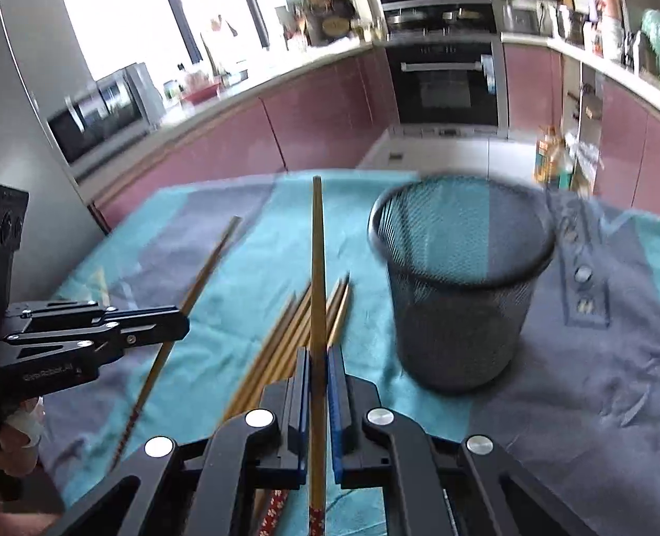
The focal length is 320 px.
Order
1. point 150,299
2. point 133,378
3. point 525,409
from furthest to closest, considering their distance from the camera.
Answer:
point 150,299, point 133,378, point 525,409

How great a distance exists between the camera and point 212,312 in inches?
10.76

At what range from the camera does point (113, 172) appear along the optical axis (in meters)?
0.63

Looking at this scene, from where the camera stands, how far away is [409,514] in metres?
0.05

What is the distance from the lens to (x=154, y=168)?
73.0 cm

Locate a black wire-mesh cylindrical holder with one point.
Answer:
(462,292)

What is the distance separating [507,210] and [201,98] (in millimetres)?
1211

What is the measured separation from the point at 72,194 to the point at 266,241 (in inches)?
19.24

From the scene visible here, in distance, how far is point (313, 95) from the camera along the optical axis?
1.38 m

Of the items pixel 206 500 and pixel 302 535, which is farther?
pixel 302 535

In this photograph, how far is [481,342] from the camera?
137mm

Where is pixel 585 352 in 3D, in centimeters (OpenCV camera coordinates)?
(17.0, 5.3, 15.8)

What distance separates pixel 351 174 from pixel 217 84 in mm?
1008

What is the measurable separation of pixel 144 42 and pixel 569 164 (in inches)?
88.18

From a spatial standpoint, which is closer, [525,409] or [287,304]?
[525,409]

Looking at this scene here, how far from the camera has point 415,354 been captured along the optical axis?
16.8cm

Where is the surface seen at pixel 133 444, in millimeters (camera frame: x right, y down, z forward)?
(-149, 134, 184)

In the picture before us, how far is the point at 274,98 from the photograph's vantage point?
1129 millimetres
